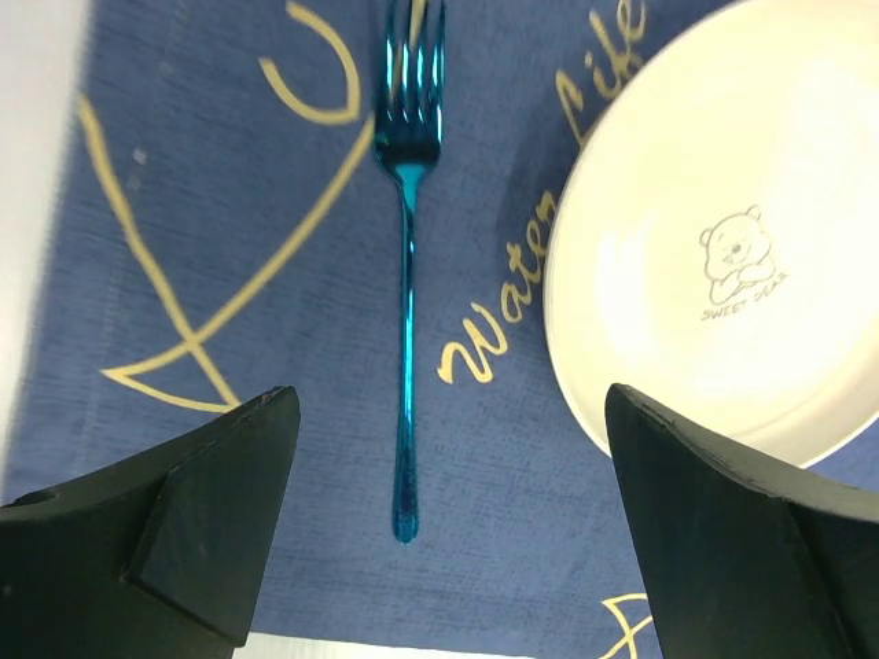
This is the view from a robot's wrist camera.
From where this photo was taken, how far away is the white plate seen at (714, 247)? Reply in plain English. Depth: 22.4 centimeters.
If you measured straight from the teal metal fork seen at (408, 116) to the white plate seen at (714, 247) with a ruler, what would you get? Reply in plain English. Approximately 13.8 centimeters.
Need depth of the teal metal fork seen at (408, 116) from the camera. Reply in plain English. It's about 18.4 centimeters away.
